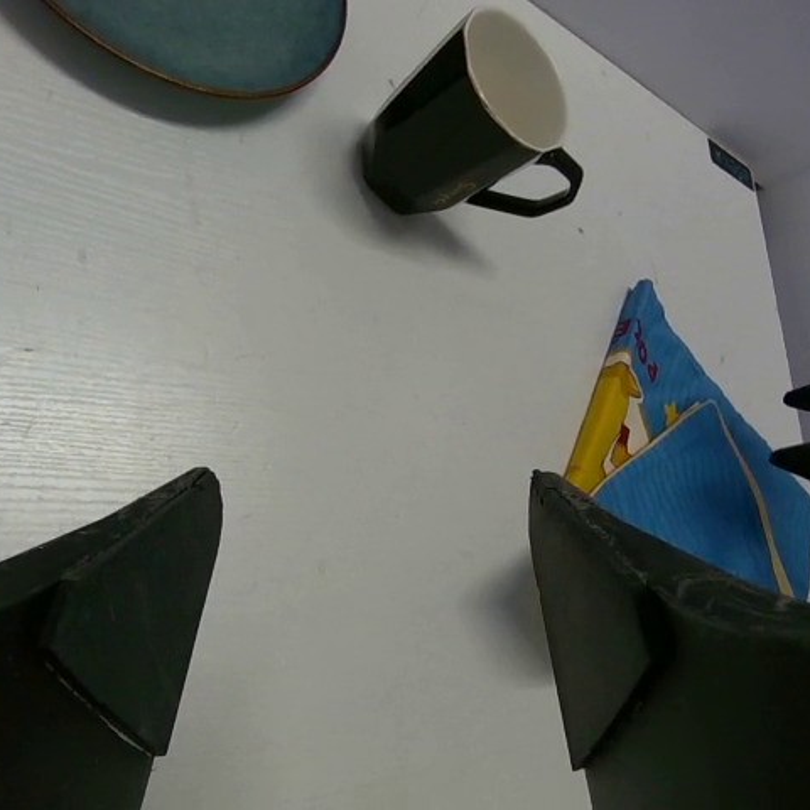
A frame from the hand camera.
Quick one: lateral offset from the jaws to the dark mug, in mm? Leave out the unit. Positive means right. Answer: 46
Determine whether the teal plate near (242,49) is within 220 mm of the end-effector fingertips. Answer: No.
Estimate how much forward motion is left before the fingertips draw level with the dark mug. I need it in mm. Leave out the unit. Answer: 249
